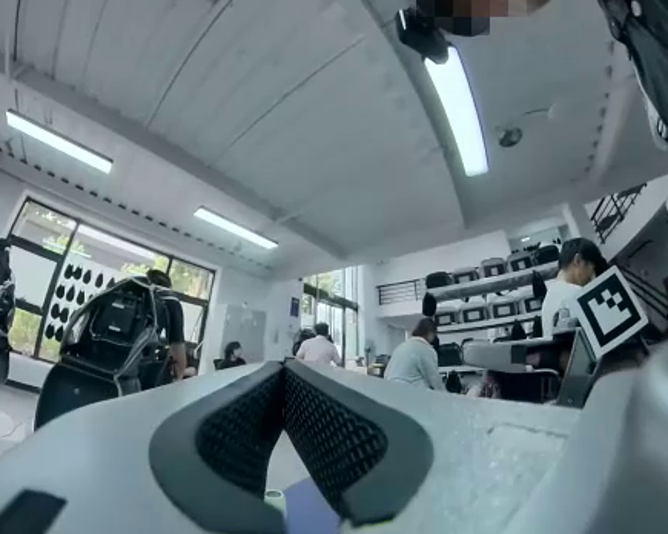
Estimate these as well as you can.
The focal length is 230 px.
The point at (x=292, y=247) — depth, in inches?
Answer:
I'd estimate 157.7 in.
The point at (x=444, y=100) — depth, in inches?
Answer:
I'd estimate 48.2 in.
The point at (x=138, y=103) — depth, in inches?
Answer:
I'd estimate 48.7 in.
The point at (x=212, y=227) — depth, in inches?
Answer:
I'd estimate 129.8 in.
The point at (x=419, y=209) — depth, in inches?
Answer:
I'd estimate 114.0 in.
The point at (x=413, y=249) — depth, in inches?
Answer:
I'd estimate 137.9 in.
